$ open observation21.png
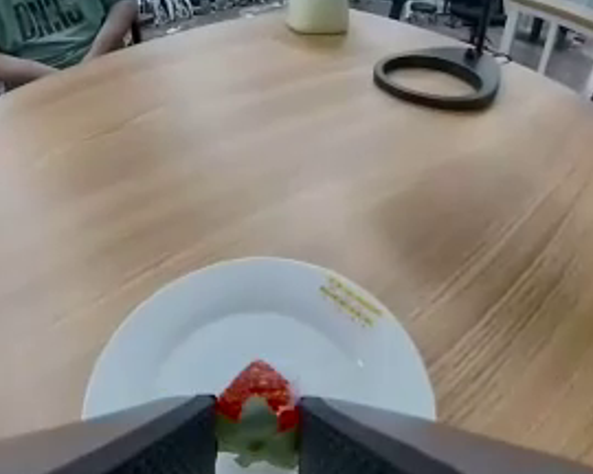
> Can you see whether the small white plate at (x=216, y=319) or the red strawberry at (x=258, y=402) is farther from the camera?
The small white plate.
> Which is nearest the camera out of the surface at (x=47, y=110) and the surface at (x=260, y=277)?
The surface at (x=260, y=277).
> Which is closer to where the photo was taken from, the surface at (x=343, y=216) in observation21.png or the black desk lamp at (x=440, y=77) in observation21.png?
The surface at (x=343, y=216) in observation21.png.
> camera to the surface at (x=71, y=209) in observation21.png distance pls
227 mm.
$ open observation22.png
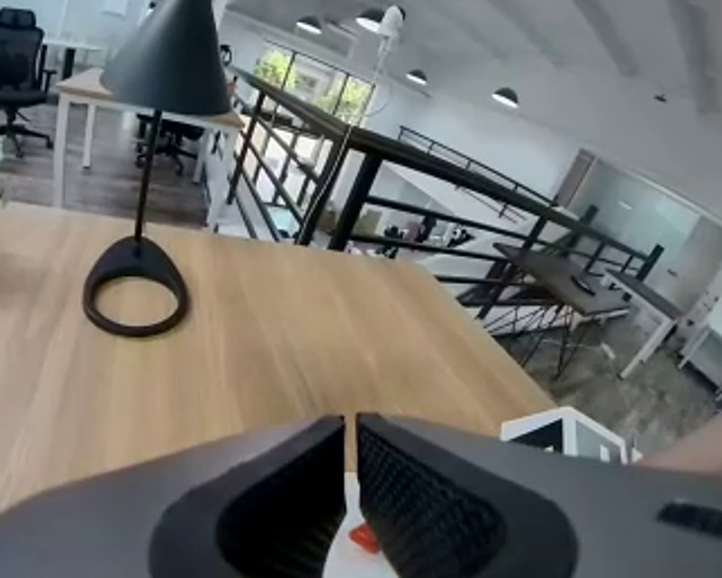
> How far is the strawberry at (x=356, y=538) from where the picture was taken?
288 mm.
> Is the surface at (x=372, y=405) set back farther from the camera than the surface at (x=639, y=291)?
Nope.
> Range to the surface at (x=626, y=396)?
2582 mm.
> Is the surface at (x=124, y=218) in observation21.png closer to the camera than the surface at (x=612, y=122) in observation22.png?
Yep.
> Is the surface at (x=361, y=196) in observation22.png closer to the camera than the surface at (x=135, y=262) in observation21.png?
Nope.
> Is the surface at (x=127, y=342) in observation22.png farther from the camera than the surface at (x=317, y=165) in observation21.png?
Yep.
